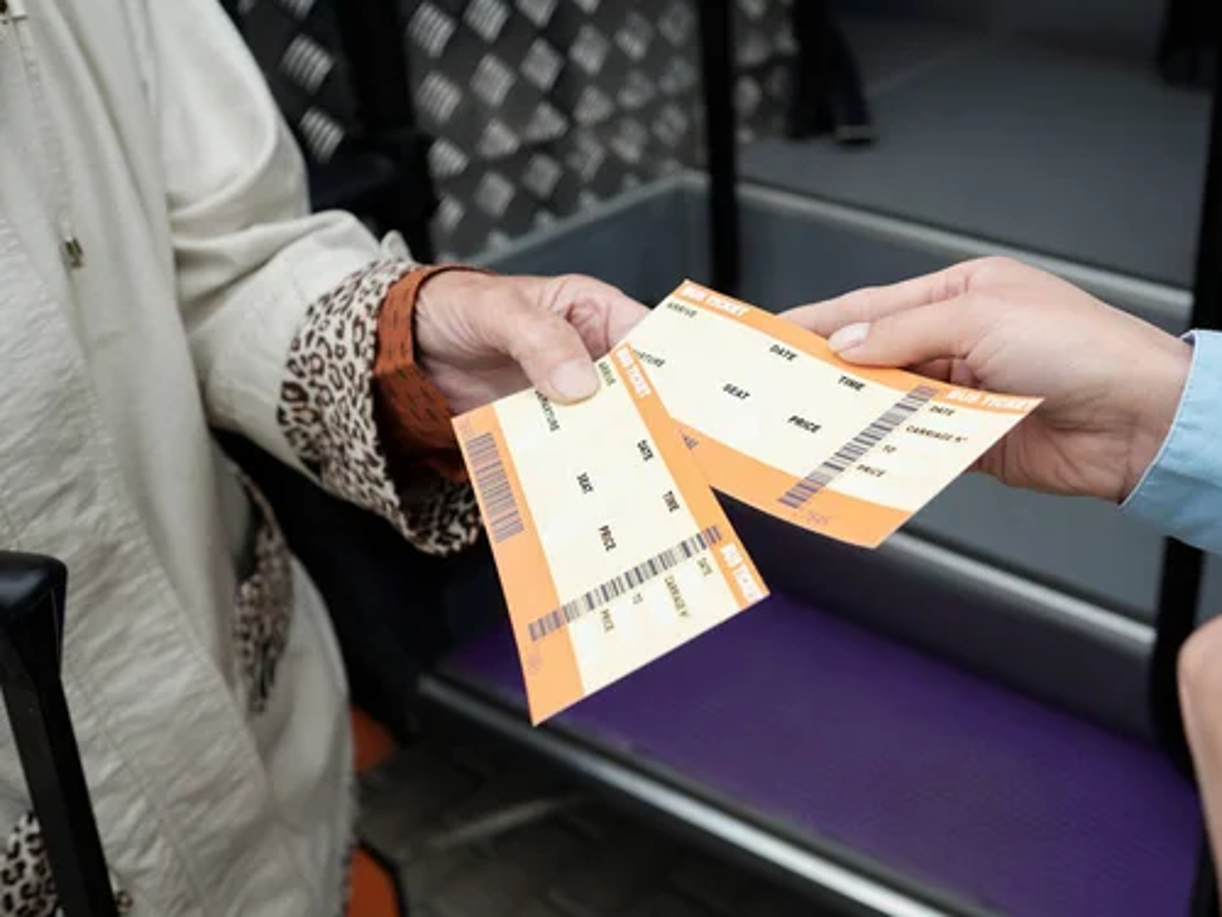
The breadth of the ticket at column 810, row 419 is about 7.6 centimeters.
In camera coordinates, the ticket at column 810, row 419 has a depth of 95.6 centimeters.
